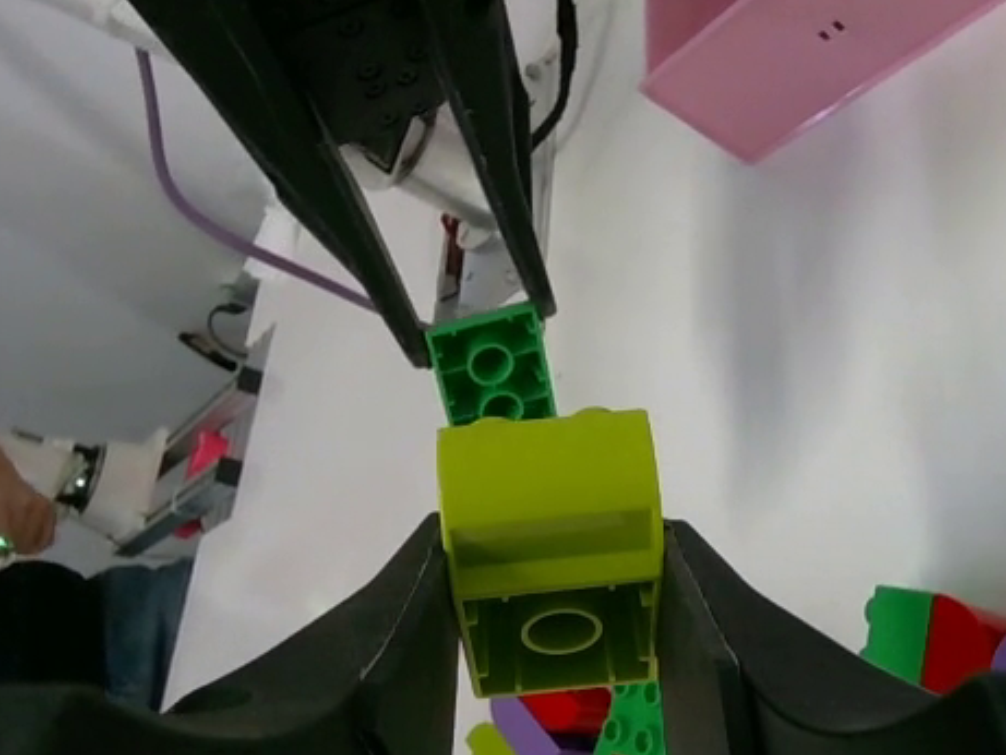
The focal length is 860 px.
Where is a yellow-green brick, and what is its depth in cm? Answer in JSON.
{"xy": [553, 537], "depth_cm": 12.2}
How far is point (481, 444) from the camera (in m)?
0.125
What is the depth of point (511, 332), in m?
0.239
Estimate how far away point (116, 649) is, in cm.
107.7
